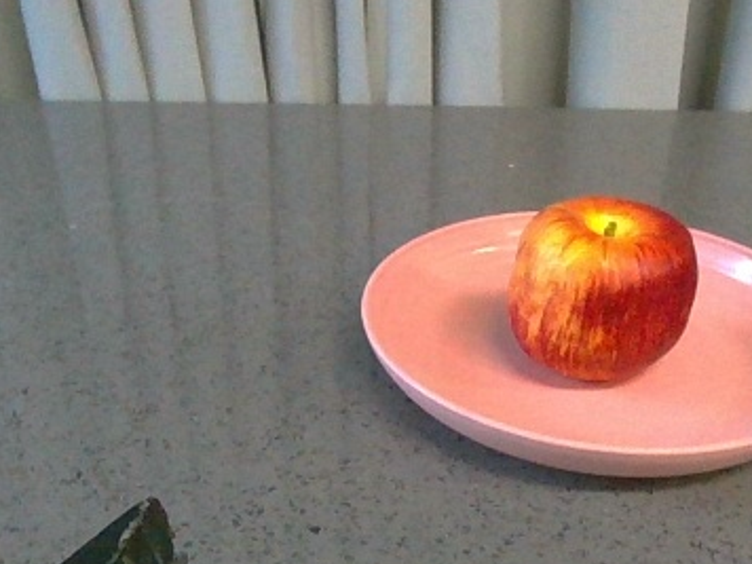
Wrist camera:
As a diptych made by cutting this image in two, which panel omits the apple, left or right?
left
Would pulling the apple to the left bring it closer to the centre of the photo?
yes
